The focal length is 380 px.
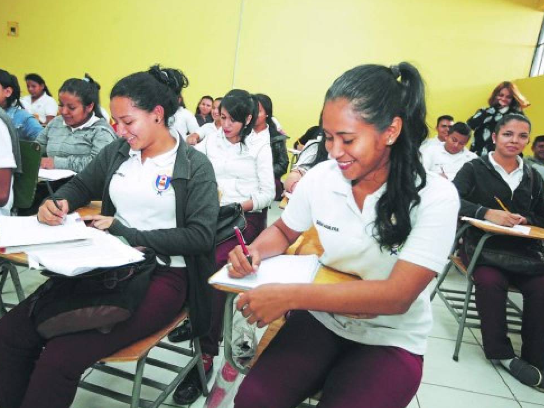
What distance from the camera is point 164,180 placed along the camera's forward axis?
1410 mm

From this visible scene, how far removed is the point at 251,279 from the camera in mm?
1029

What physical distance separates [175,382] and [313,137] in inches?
118

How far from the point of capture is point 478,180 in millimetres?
2391

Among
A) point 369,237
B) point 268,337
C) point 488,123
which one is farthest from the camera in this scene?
point 488,123

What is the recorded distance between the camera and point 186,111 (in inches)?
205

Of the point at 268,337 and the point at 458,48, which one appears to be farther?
the point at 458,48

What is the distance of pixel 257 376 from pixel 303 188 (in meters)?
0.57

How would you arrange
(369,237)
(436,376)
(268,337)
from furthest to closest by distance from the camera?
(436,376), (268,337), (369,237)

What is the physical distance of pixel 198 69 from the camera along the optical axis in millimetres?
6574

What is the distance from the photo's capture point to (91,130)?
2.56 m

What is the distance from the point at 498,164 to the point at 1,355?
8.70ft

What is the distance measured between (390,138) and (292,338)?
0.63 metres

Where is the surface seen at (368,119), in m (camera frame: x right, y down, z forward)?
(0.25, -0.21, 0.96)

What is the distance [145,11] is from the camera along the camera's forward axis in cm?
646

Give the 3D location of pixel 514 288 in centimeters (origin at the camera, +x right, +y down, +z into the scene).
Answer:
(140, 48, 220)

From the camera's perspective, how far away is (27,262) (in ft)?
3.49

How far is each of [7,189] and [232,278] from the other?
1.22 meters

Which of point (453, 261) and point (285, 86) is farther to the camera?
point (285, 86)

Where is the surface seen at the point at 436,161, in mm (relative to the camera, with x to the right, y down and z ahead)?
(1770, -458, 4092)

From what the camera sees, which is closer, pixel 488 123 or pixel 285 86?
pixel 488 123

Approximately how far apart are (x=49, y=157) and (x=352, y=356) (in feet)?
8.04

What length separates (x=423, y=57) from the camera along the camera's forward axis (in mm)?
6386
